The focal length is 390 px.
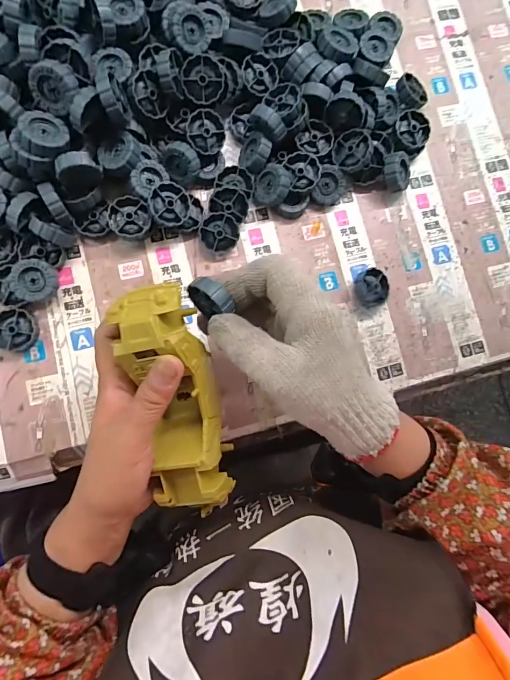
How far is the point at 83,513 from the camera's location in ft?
0.845

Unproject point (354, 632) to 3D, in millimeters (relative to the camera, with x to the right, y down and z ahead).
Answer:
(58, 170, 232)

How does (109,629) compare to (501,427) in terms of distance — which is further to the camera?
(501,427)

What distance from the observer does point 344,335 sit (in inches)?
10.55

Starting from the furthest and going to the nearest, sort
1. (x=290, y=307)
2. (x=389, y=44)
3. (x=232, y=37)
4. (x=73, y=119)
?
(x=389, y=44)
(x=232, y=37)
(x=73, y=119)
(x=290, y=307)

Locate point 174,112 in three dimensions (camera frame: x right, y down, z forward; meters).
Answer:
(-0.078, -0.223, 0.366)

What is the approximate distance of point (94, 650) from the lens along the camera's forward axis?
28.9cm

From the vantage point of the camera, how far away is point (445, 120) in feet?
1.404

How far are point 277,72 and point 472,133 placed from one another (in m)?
0.231

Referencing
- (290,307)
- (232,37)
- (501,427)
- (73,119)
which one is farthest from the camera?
(501,427)

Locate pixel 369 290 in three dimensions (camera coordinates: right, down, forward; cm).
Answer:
(11.5, -5.2, 39.0)

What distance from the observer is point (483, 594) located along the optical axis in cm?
30.2

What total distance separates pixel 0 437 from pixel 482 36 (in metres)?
0.676

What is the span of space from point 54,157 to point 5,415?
0.766 feet

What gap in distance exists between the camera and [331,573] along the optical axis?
0.270 m

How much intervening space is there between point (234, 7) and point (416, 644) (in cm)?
55.0

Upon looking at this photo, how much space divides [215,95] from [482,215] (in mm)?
313

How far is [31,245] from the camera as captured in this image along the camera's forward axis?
354 millimetres

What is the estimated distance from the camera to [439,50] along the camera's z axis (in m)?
0.436

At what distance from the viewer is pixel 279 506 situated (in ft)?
1.091

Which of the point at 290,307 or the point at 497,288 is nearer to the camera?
the point at 290,307

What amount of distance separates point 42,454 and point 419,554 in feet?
1.064

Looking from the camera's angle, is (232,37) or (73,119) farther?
(232,37)
